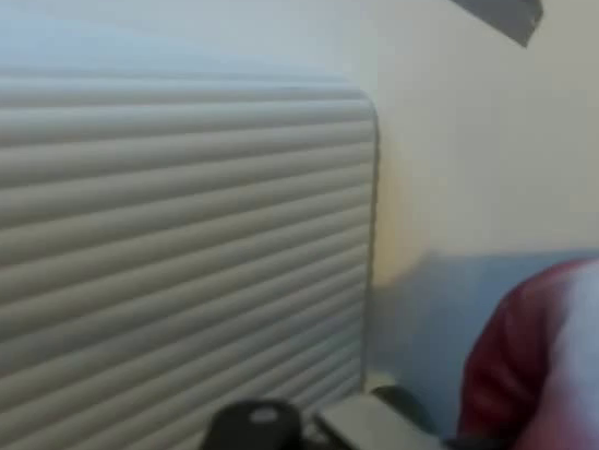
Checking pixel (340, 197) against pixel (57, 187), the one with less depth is pixel (57, 187).
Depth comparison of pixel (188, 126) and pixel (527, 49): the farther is pixel (527, 49).
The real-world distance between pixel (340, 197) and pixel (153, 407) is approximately 8.4 cm.
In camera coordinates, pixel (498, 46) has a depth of 21.9 cm.
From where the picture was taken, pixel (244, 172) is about 19.7 cm away.
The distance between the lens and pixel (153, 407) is 18.2 cm.
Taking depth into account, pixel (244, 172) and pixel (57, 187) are 5.3 cm apart.
